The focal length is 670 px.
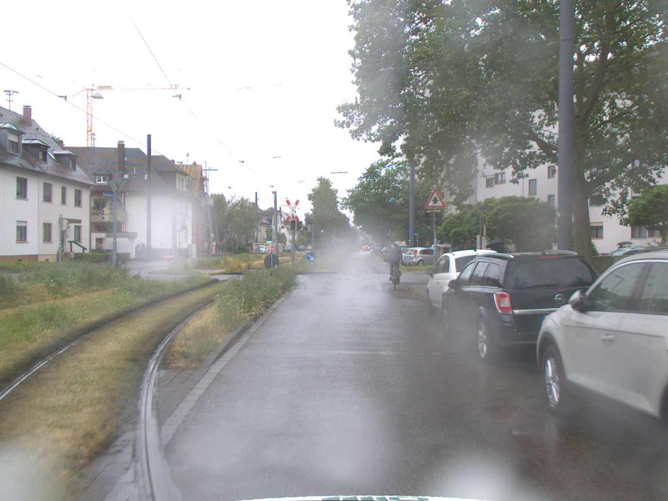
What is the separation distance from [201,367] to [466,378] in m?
3.25

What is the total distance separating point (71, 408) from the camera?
20.5 feet

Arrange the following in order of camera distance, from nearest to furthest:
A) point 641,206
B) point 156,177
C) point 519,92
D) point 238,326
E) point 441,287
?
point 238,326 < point 441,287 < point 519,92 < point 641,206 < point 156,177

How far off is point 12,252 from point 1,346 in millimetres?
38015

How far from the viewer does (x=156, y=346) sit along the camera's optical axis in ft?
33.2

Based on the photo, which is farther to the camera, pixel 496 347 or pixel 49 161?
pixel 49 161

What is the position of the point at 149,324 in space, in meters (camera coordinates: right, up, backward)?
(-3.44, -1.31, -12.60)

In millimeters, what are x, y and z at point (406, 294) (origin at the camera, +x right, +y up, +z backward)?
(2430, -1392, -22561)

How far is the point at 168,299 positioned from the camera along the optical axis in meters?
18.6

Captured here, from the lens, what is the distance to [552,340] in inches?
270

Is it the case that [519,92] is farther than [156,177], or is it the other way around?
[156,177]

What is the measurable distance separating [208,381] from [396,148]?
24.5 metres

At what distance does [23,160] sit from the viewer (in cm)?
4566

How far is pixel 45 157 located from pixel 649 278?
169ft

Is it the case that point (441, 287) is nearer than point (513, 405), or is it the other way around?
point (513, 405)

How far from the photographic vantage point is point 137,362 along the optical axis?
875 centimetres

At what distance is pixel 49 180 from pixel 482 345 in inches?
1828

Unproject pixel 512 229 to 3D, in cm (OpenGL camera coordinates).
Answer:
(1262, 143, -4757)

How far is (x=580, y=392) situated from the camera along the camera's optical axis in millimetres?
6083

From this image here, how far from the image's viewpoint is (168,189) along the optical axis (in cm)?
7067

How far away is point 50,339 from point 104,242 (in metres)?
55.5

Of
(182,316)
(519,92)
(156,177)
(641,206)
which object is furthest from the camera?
(156,177)

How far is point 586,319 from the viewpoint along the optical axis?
579 centimetres
